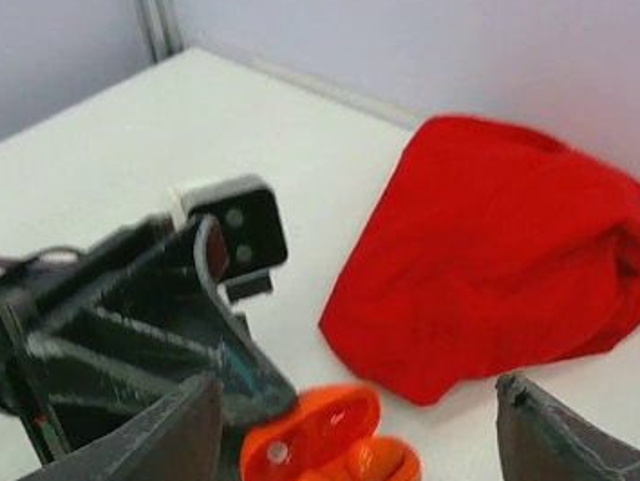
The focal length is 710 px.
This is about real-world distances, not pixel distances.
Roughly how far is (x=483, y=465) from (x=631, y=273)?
17.5 cm

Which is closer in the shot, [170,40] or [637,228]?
[637,228]

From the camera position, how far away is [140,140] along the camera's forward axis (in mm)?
710

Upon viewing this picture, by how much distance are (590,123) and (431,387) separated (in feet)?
0.91

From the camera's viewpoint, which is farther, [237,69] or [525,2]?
[237,69]

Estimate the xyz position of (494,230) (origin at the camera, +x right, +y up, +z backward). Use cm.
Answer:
(11.7, 0.6, -47.0)

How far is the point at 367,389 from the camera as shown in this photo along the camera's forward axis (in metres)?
0.20

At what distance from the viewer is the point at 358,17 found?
673mm

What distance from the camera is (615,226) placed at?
453 mm

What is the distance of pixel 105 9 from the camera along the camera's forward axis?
81.8 centimetres

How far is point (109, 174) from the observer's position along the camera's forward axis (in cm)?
66.9

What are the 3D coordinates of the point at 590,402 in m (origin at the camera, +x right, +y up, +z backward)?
(0.173, -0.103, -0.433)

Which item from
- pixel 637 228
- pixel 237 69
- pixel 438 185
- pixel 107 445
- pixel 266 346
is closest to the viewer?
pixel 107 445

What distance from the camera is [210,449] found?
0.450ft

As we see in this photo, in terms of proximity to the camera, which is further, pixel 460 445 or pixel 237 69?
pixel 237 69

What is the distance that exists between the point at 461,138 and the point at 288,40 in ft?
0.87

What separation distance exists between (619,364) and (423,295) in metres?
0.14

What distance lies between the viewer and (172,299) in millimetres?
253

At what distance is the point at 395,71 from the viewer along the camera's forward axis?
0.68 metres

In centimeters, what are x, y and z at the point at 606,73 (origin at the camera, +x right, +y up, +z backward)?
(21.7, 12.6, -53.1)

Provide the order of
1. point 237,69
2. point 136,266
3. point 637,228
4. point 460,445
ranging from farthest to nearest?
point 237,69, point 637,228, point 460,445, point 136,266

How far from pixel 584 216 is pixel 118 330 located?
33.4 centimetres

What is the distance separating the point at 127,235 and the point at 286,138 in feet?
1.43
